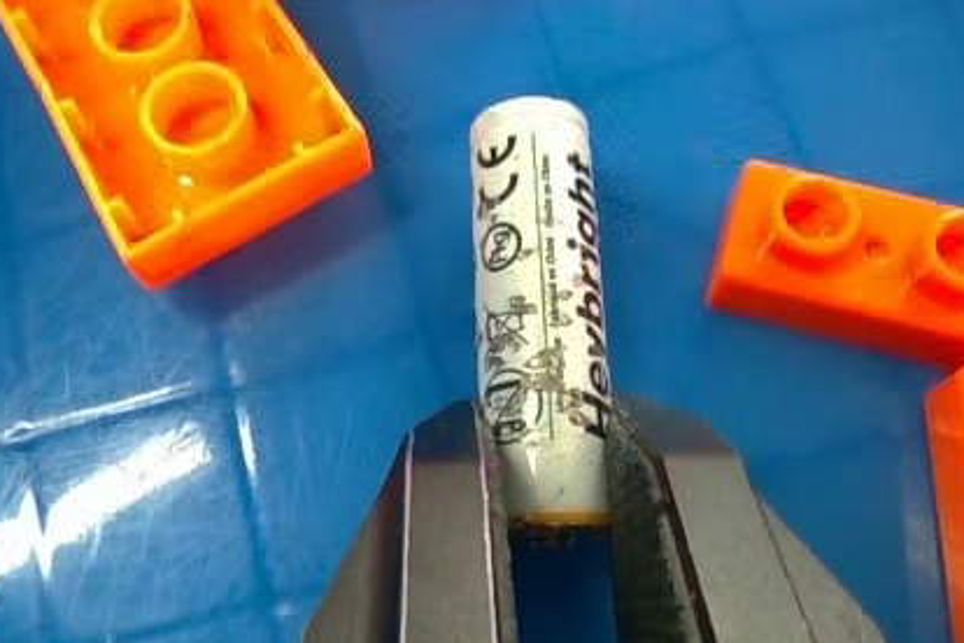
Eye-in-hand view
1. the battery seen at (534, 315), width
0.6 inches
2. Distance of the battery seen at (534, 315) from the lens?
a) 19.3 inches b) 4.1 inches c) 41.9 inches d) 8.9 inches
b)
